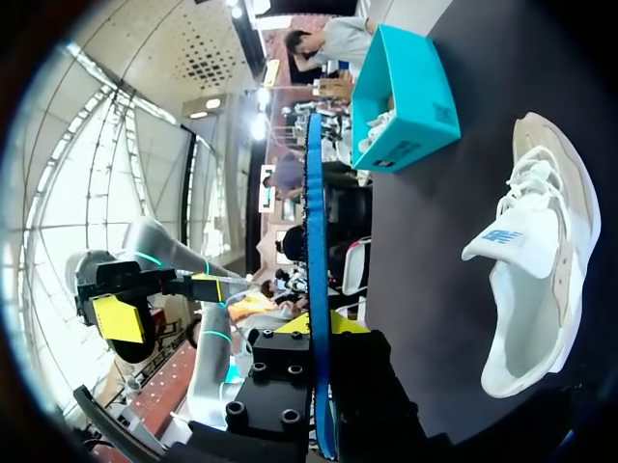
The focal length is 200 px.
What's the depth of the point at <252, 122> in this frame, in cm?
539.9 cm.
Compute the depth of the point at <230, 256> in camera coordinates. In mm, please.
6964 mm.
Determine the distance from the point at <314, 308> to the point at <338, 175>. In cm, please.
270.3 cm.
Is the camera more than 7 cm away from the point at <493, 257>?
Yes.
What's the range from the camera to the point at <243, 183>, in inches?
247.5 in.
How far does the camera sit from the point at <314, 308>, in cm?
7.8 cm.
